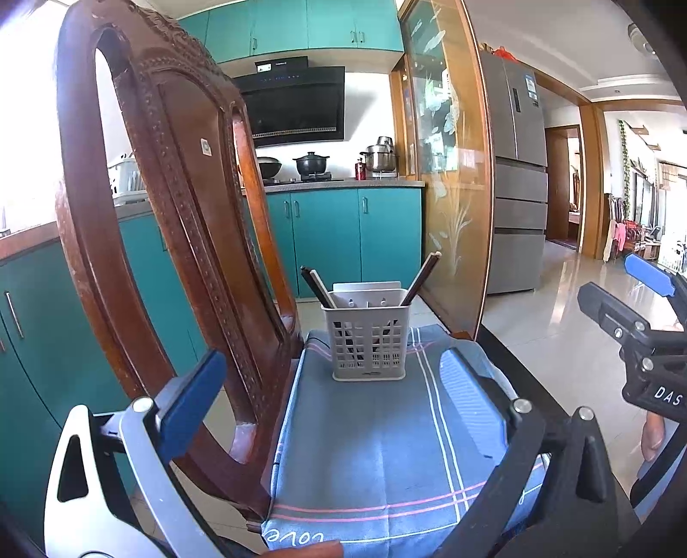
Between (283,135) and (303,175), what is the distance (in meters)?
0.423

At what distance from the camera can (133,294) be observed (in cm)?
13.9

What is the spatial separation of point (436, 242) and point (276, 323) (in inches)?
53.20

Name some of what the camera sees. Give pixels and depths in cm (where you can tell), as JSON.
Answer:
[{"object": "glass-panelled wooden partition", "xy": [447, 180]}, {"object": "grey slotted utensil holder", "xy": [368, 339], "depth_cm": 42.9}, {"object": "blue striped cloth", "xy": [387, 455], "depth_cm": 29.9}]

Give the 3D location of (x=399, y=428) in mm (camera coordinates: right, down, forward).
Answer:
(103, 229, 343)

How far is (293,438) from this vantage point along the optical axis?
32.3cm

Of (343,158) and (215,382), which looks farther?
(343,158)

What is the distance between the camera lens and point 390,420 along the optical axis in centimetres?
36.1

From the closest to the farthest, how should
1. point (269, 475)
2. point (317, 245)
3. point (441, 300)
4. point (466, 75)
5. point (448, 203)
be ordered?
point (269, 475) < point (466, 75) < point (448, 203) < point (441, 300) < point (317, 245)

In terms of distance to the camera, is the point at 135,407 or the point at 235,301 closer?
the point at 135,407

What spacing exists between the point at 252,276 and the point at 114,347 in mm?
260

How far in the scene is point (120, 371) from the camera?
0.397 ft

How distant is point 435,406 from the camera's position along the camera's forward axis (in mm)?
371

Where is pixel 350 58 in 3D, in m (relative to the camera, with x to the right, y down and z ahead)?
(0.140, -1.632, 1.471)

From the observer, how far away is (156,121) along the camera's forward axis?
173 millimetres

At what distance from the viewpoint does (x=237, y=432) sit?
25.1cm

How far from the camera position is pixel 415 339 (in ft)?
1.791

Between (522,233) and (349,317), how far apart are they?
1.788 metres
